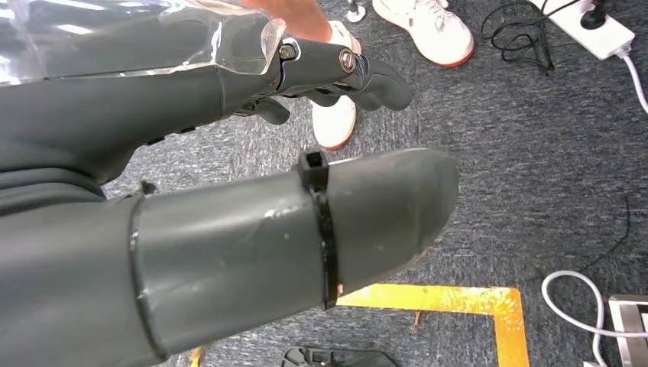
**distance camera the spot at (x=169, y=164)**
Its depth is about 900 millimeters.

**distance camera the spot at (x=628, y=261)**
Its depth is about 485 millimeters.

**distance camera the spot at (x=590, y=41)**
Its depth is about 579 millimeters.

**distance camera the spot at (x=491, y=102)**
Its depth is about 630 millimeters.

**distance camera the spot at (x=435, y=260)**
Its depth is about 585 millimeters.

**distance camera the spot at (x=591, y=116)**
Its depth is about 557 millimeters.

